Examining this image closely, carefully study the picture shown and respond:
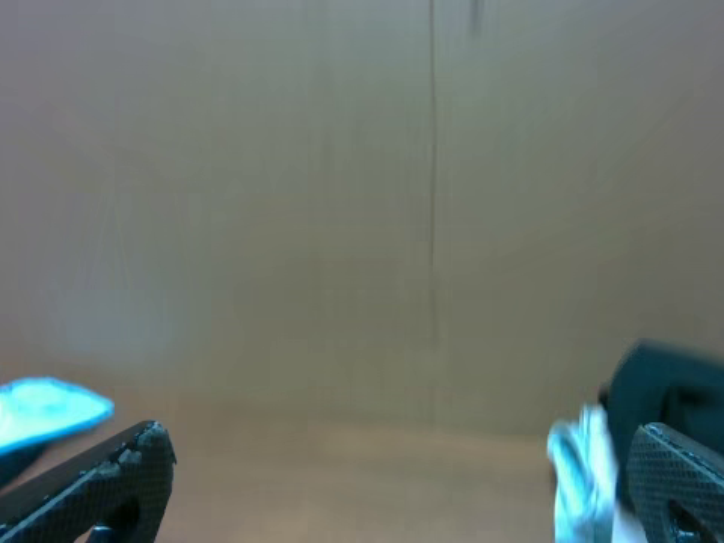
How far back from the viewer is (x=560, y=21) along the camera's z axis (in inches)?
19.78

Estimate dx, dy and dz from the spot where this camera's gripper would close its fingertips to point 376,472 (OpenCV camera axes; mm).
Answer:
(11, 205, 488)

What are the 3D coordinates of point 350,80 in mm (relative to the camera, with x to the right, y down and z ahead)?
(-13, -229, 589)

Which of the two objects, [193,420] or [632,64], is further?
[193,420]

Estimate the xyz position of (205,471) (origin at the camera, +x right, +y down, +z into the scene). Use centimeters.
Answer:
(-18.8, 24.3, 60.9)

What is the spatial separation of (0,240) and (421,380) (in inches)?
28.53

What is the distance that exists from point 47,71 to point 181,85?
21.8cm

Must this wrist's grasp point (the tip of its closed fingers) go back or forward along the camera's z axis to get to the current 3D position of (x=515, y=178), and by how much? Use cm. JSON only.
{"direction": "forward", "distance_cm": 46.6}

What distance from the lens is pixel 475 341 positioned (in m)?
0.63

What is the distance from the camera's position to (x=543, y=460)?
0.58 metres

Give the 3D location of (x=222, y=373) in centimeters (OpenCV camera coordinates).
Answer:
(-21.3, 15.7, 77.3)

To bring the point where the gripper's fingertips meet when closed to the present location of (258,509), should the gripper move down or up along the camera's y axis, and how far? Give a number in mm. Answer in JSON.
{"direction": "down", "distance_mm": 220}

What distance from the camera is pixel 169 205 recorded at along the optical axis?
719mm

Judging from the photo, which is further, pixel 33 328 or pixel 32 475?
pixel 33 328

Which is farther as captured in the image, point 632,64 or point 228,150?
point 228,150

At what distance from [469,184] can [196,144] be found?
1.218 feet

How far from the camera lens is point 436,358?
65.3 cm

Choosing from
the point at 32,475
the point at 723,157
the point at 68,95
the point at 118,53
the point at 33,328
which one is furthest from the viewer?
the point at 33,328

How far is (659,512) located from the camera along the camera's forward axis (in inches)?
3.20

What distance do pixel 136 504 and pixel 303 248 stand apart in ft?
1.93

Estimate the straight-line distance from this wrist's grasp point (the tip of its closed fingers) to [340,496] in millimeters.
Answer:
498

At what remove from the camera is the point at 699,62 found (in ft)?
1.55

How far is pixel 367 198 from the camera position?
62.3 centimetres

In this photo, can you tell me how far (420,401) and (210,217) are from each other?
39.0 cm

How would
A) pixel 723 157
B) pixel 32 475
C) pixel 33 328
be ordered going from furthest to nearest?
pixel 33 328 > pixel 32 475 > pixel 723 157

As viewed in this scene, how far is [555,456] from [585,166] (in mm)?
324

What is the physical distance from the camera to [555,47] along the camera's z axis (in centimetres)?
51.1
